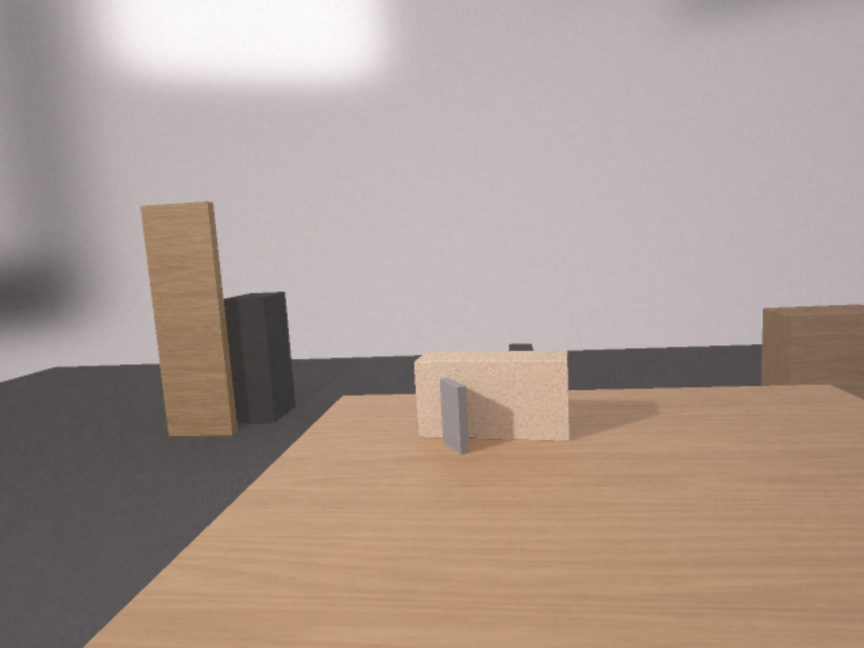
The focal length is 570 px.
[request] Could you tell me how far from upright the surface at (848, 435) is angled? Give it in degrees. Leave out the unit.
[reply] 90
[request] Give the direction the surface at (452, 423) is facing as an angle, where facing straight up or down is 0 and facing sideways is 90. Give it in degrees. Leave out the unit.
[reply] 90
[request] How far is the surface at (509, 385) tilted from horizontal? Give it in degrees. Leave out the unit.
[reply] 90
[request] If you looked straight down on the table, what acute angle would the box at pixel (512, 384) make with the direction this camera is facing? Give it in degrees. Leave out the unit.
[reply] 76
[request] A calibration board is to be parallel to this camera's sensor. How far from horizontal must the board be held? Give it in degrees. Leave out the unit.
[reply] 82
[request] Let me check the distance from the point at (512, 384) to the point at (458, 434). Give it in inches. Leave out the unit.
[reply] 3.7
